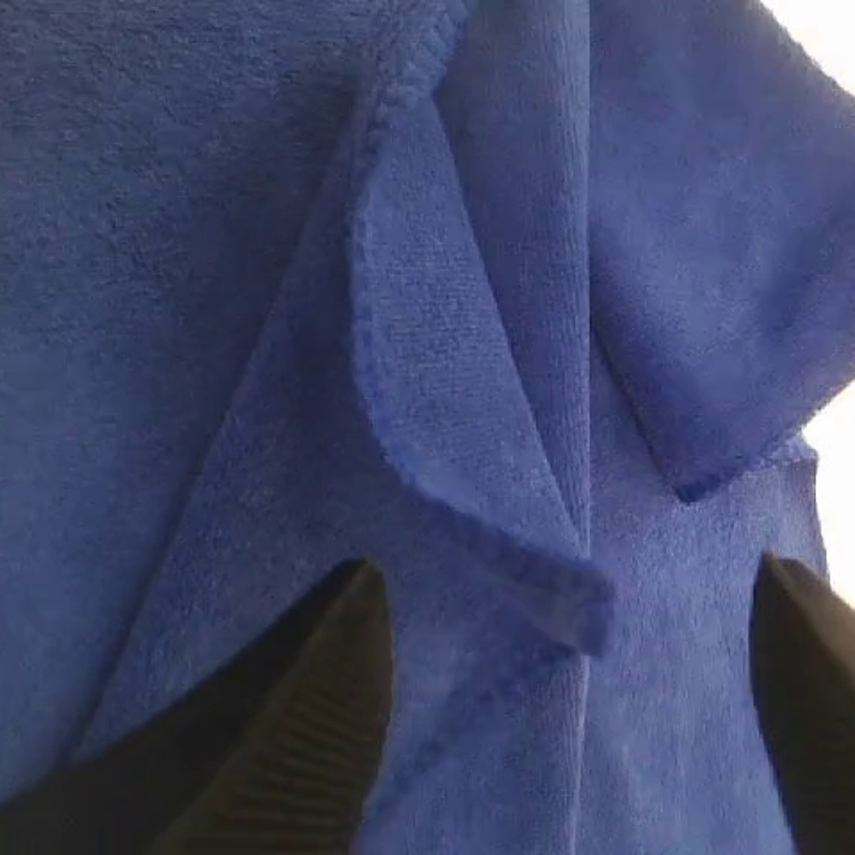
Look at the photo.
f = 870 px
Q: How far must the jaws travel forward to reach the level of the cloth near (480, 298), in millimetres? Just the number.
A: 64
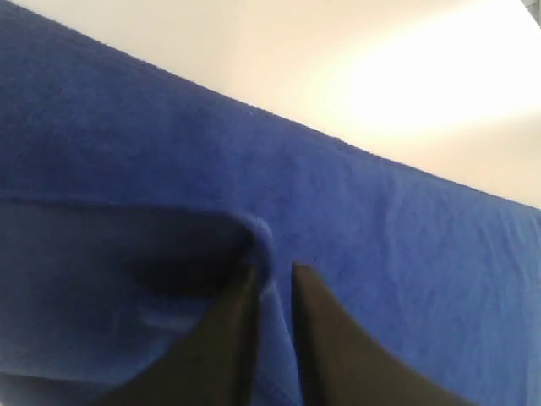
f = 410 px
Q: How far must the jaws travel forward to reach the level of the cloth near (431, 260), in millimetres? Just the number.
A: 179
